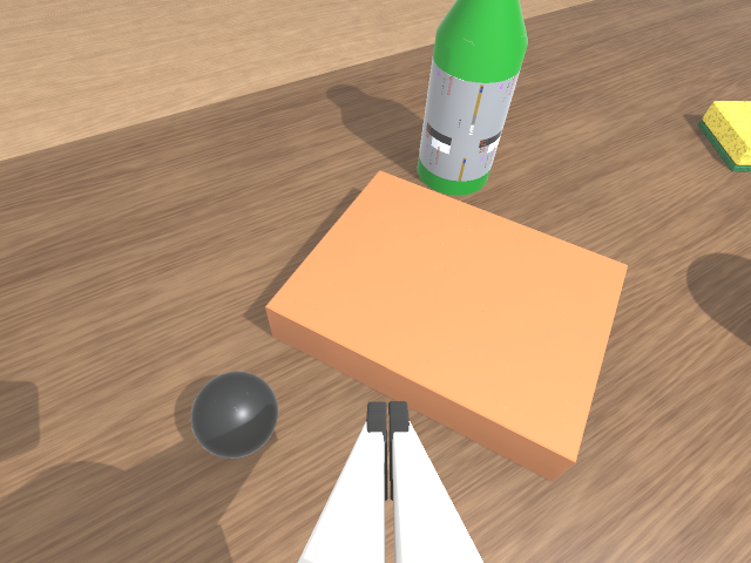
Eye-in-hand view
(1) Still short of point (741, 548) after the jaws advance 11 centimetres straight ahead?
Solution: No
(2) Still short of the ball after the jaws advance 2.6 centimetres straight ahead?
Solution: Yes
(3) Still short of point (241, 329) after the jaws advance 6.3 centimetres straight ahead?
Solution: Yes
(4) Still short of the box @ (458, 318) after the jaws advance 28 centimetres straight ahead?
Solution: No
(5) Still short of the bottle after the jaws advance 9 centimetres straight ahead?
Solution: Yes
(6) Still short of point (567, 400) after the jaws advance 10 centimetres straight ahead?
Solution: No
(7) Up or down, in the image from the gripper's camera, to point the fingers at the bottle?
Solution: Up
(8) What's the horizontal offset of the bottle from the tool tip in this view? (in cm) Round it. Write numbers in words.
Solution: Right by five centimetres
